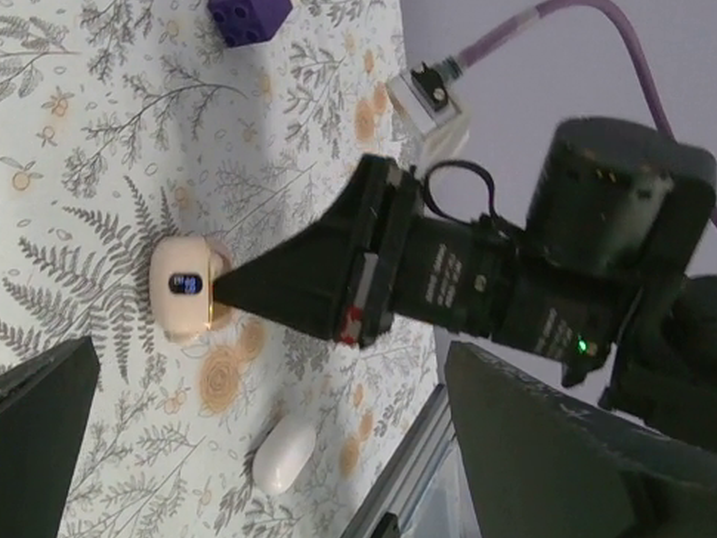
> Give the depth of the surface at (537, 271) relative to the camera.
12.7 inches
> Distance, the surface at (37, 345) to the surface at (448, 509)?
27.5 inches
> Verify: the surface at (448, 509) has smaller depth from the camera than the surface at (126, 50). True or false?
false
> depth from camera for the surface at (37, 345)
11.1 inches
